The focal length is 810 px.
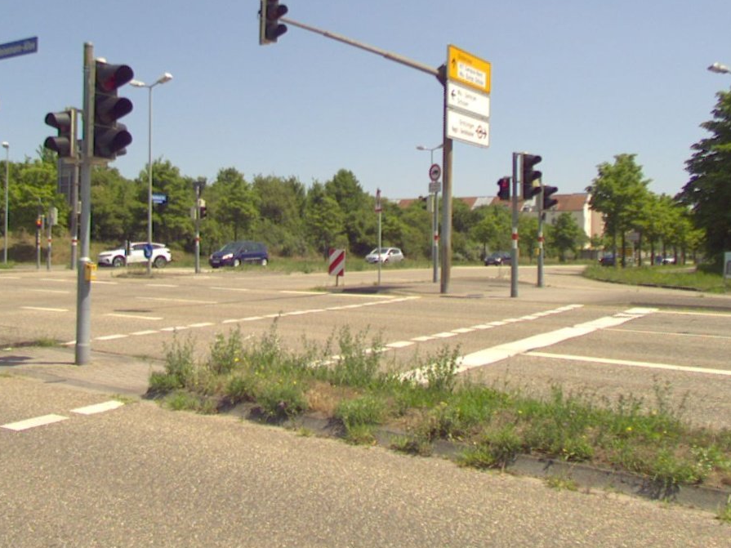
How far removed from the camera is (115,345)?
11.3m

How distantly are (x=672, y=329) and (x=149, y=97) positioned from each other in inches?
884

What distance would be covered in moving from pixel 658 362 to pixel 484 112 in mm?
13889

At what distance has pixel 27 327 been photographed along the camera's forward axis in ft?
44.3

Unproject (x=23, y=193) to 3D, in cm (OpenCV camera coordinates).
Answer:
(-2416, -543, 5478)

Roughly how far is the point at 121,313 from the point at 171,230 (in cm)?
4658

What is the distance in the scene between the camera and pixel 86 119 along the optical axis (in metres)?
9.19

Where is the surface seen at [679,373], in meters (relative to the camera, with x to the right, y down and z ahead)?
(3.35, 1.04, 9.46)

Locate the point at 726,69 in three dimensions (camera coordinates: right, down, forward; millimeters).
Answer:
(11895, -6682, 28722)

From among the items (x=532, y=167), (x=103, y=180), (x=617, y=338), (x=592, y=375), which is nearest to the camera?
(x=592, y=375)

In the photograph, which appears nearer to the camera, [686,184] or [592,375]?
[592,375]

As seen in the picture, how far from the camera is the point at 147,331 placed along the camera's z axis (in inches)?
516

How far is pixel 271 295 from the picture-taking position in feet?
72.6

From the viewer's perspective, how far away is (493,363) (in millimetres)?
10116

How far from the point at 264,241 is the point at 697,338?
66.3 meters

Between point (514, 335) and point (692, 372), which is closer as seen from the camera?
point (692, 372)

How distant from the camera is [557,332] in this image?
43.9ft

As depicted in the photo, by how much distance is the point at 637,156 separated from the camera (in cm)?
5774

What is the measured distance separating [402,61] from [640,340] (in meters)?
9.94

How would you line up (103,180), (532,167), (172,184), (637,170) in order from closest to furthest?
(532,167), (637,170), (172,184), (103,180)

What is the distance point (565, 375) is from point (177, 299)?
1331 centimetres

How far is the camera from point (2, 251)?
57681 millimetres

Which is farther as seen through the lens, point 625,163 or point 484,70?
point 625,163
